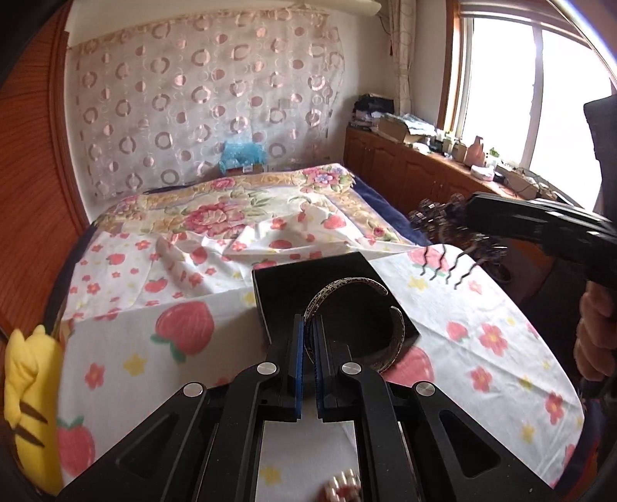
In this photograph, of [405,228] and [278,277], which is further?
[405,228]

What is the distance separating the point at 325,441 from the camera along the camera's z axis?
0.535ft

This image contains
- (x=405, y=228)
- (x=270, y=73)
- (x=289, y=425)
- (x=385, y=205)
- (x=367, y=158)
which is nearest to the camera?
(x=289, y=425)

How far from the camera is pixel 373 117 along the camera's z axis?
170.5cm

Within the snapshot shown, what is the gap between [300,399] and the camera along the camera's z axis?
7.1 centimetres

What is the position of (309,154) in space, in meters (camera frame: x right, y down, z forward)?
(0.012, -0.963, 1.968)

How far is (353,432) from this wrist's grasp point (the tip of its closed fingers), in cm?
12.9

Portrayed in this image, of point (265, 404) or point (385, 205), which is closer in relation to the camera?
point (265, 404)

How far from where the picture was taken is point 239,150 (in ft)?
5.634

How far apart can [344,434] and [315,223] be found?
0.694 meters

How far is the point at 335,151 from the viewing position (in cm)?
205.2

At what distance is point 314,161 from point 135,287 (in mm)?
1848

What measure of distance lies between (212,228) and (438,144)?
1.648m

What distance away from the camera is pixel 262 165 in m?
1.748

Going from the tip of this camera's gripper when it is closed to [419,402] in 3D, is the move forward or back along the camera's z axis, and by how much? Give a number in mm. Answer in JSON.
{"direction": "back", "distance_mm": 71}

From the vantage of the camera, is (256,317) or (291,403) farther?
(256,317)

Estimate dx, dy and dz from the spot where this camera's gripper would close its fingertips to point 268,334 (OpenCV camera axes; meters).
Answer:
(-0.033, 0.024, 0.059)

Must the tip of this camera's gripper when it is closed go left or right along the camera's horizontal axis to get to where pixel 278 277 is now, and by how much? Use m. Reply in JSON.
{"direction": "left", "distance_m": 0.031}

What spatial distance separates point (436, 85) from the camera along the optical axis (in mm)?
1300

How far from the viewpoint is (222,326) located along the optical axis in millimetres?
249

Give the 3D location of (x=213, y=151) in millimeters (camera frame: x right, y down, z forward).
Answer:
(-769, -896, 1665)

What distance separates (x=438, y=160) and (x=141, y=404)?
1624 mm

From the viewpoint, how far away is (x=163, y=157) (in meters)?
1.488

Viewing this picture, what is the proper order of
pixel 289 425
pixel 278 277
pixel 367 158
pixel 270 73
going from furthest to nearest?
pixel 367 158, pixel 270 73, pixel 278 277, pixel 289 425

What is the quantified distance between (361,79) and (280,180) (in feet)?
4.748

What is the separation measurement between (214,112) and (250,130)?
1.124 ft

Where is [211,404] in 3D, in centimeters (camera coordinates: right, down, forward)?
(-3.2, 4.7, 6.4)
